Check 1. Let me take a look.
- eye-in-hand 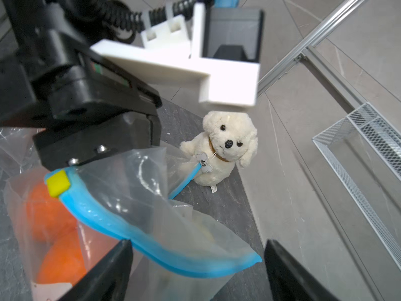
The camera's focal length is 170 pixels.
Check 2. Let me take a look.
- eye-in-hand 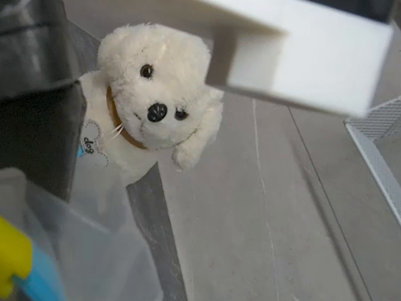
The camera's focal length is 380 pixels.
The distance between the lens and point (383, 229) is 56.9 centimetres.
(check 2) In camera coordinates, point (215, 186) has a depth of 66.1 centimetres.
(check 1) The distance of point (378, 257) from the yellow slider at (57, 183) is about 60.8 centimetres.
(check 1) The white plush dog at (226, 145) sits 37.2 centimetres from the camera.
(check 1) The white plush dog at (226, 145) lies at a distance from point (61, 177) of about 30.5 centimetres.
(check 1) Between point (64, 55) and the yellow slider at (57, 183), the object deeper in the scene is the yellow slider at (57, 183).
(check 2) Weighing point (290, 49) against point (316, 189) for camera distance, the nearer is point (290, 49).
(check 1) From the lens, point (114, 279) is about 7.6 centimetres away.
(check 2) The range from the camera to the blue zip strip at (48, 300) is 7.8 centimetres.
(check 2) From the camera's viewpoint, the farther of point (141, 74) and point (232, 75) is point (141, 74).
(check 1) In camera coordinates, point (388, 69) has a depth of 45.2 centimetres.
